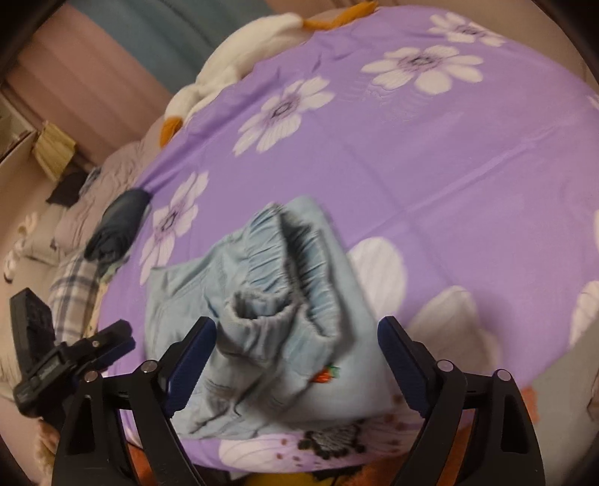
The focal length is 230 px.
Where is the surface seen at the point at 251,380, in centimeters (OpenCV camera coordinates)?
(-3.0, 7.7, 12.8)

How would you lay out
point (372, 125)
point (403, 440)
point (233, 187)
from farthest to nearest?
1. point (233, 187)
2. point (372, 125)
3. point (403, 440)

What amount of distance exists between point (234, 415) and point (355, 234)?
170mm

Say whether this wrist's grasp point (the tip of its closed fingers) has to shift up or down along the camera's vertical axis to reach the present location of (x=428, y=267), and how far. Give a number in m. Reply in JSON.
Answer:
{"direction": "up", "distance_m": 0.029}

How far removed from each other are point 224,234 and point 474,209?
0.273 m

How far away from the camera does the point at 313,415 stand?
0.124m

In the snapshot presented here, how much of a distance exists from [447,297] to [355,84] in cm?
37.9

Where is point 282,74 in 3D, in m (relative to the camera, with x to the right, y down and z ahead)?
(-0.040, -0.459, 0.450)

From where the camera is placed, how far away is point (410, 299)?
139 mm

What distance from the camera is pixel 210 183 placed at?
0.397 meters

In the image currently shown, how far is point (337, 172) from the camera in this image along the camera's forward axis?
23.2 centimetres

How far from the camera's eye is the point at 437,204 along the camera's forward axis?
0.515 ft

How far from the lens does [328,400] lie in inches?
4.93

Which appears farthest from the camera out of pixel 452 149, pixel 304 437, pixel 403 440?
pixel 452 149

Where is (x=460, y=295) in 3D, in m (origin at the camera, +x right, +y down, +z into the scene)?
(0.104, 0.025, 0.121)

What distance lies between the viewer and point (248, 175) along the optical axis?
0.332m

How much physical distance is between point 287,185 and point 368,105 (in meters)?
0.170

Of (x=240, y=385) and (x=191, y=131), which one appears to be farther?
(x=191, y=131)

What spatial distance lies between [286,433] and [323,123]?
368 mm

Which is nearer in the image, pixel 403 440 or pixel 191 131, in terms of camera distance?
pixel 403 440

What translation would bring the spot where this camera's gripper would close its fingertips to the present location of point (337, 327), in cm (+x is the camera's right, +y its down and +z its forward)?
(2.1, 0.5, 0.1)

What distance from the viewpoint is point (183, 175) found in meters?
0.524

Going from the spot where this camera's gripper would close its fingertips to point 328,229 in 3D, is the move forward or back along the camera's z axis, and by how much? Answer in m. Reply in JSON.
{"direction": "forward", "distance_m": 0.060}

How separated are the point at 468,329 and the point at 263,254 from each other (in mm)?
142

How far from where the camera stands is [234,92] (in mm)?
484

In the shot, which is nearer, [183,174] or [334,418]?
[334,418]

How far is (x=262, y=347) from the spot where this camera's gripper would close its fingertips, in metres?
0.027
